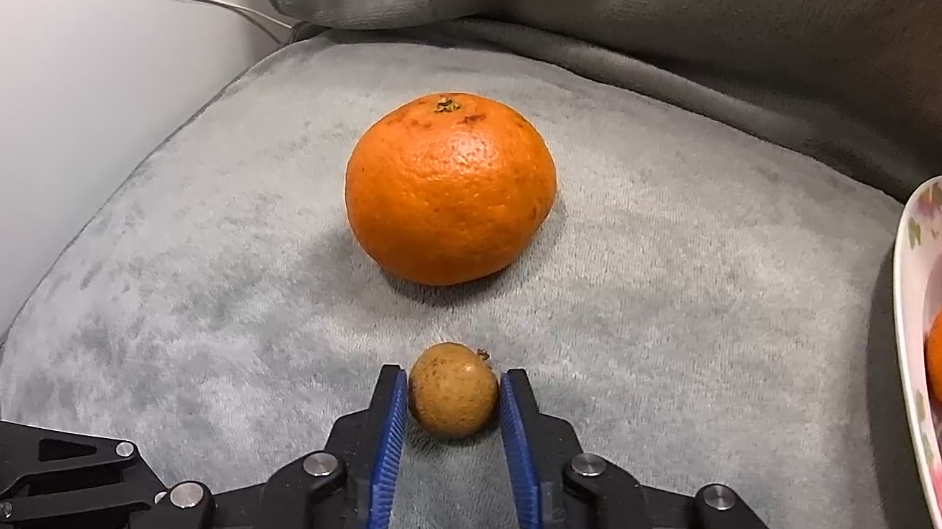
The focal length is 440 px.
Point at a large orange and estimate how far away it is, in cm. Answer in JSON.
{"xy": [450, 184], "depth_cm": 12.6}
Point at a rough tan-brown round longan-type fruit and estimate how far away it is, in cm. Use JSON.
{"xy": [453, 391], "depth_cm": 11.6}
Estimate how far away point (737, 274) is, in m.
0.132
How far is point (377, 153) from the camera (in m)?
0.137
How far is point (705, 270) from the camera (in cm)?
13.6
